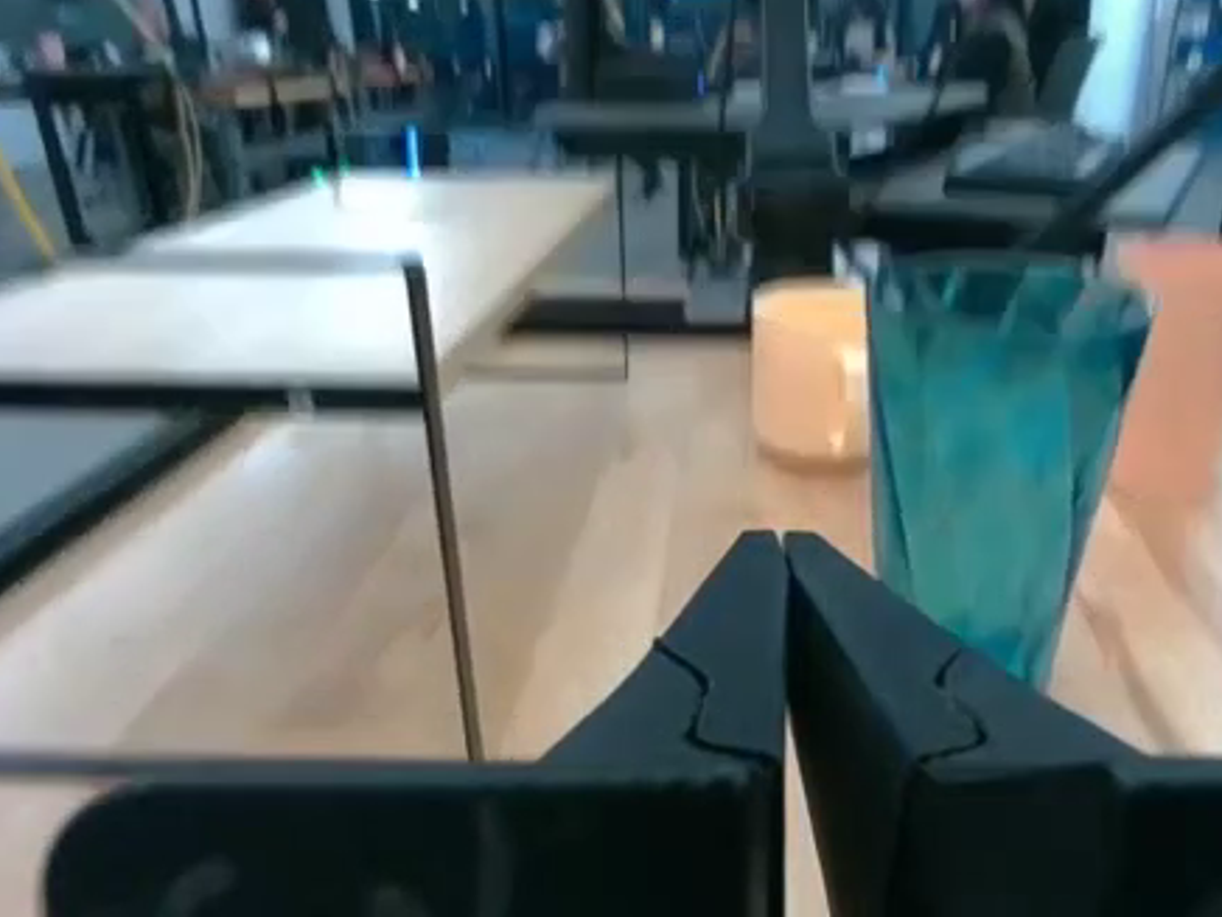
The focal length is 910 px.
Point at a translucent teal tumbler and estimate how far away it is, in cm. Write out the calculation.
Position in the image: (1007, 337)
Endpoints: (873, 421), (1102, 487)
Apparent size = sqrt((1102 - 873)^2 + (487 - 421)^2) = 238 px
Physical size: about 7.3 cm
Distance from the camera = focal length * physical size / apparent size = 910 * 7.3 / 238 = 27.9 cm
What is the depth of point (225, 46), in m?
3.93
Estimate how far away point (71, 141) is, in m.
3.92
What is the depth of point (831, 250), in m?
0.76
